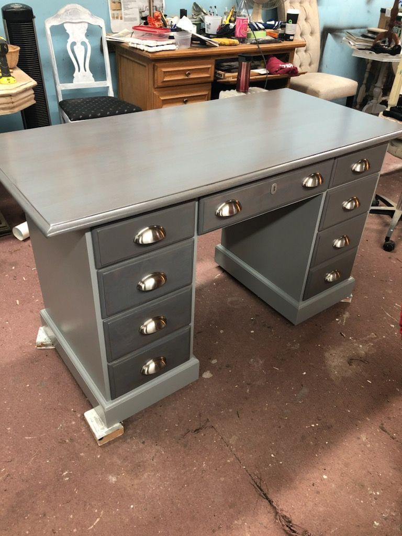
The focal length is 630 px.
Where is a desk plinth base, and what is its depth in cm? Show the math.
Pixel: (129, 399)
Edge pixels: (46, 333), (171, 394)
Apparent size = sqrt((171 - 46)^2 + (394 - 333)^2) = 139 px
Real size ≈ 46.3 cm
Depth = focal length * real size / apparent size = 630 * 46.3 / 139 = 209.8 cm
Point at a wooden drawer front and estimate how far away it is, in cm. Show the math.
Pixel: (260, 197)
Edge pixels: (198, 219), (330, 172)
Apparent size = sqrt((330 - 198)^2 + (219 - 172)^2) = 140 px
Real size ≈ 44.0 cm
Depth = focal length * real size / apparent size = 630 * 44.0 / 140 = 198.0 cm
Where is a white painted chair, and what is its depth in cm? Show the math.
Pixel: (82, 68)
Edge pixels: (66, 6), (97, 117)
Apparent size = sqrt((97 - 66)^2 + (117 - 6)^2) = 115 px
Real size ≈ 57.7 cm
Depth = focal length * real size / apparent size = 630 * 57.7 / 115 = 316.1 cm
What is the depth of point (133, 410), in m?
2.093
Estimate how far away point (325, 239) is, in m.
2.318
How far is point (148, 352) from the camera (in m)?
2.025
